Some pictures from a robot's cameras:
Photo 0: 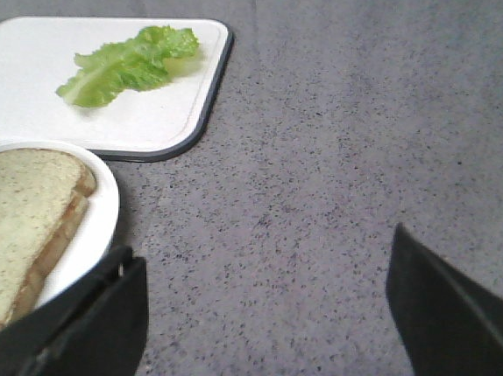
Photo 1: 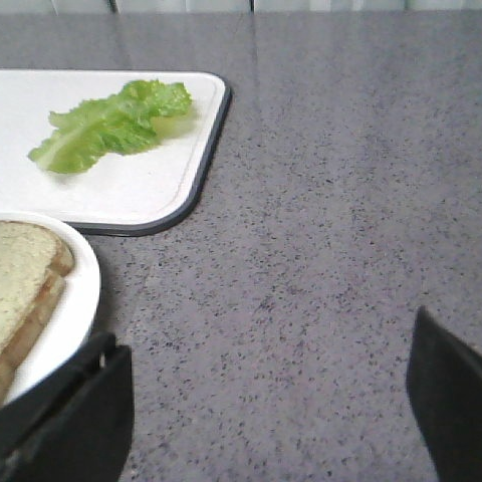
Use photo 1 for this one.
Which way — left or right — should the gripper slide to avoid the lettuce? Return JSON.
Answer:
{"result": "right"}
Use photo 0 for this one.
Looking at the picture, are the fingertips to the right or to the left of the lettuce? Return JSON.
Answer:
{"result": "right"}
